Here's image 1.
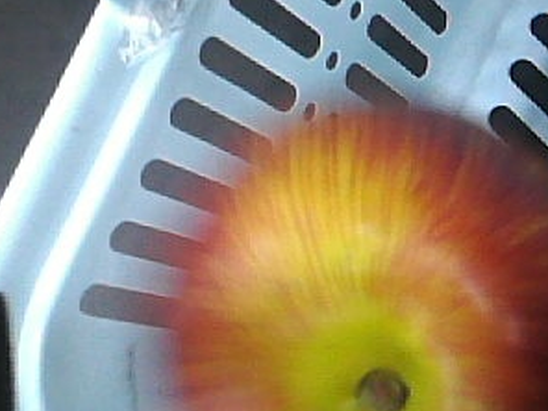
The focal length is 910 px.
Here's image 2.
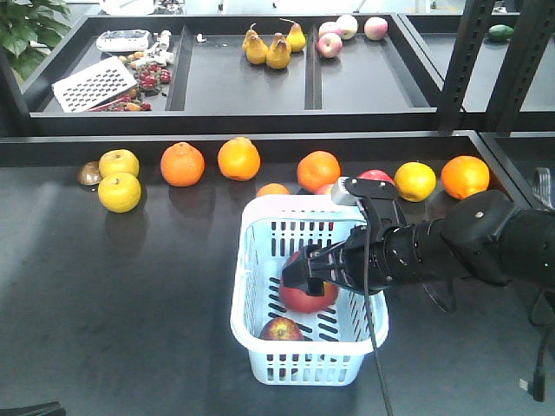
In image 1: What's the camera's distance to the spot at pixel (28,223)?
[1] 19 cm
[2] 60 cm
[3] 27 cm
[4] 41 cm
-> [1]
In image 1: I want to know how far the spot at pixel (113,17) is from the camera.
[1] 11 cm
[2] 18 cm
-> [2]
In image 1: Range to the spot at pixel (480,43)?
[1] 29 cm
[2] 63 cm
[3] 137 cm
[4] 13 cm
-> [1]
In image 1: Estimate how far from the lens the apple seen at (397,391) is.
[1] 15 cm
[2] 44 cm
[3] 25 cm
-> [1]
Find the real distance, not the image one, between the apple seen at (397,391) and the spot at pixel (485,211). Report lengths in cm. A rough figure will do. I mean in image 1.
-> 3 cm.
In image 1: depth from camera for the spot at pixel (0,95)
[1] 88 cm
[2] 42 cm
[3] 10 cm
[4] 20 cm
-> [2]
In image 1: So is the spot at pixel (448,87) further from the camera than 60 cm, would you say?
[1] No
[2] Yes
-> [1]
